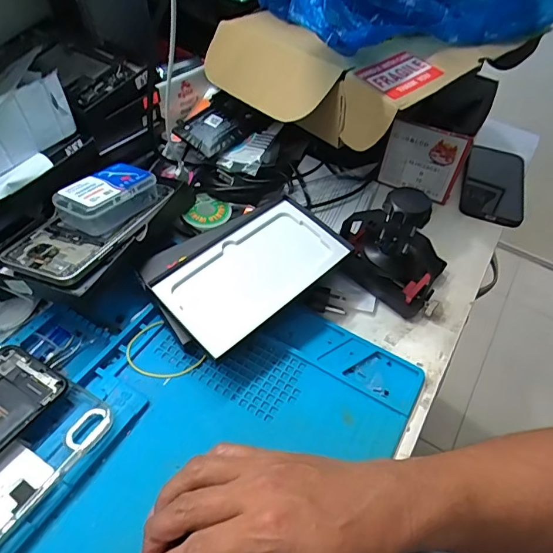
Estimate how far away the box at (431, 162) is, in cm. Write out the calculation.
Opposite edges: (386, 146), (459, 172)
Real size ≈ 9.3 cm
Apparent size = √((459 - 386)² + (172 - 146)²) = 77 px
Focal length ≈ 450 px
Depth = focal length × real size / apparent size = 450 × 9.3 / 77 = 54.4 cm
